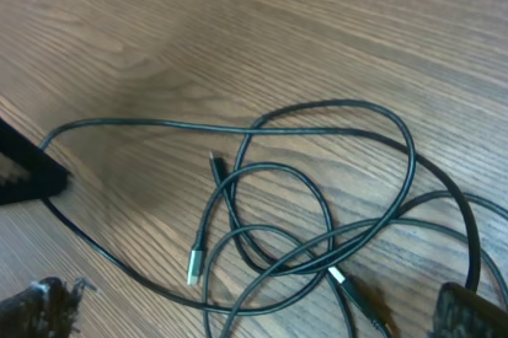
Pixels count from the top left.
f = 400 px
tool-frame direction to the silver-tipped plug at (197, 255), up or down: down
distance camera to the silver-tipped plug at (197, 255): 317mm
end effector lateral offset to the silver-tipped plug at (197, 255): left: 50mm
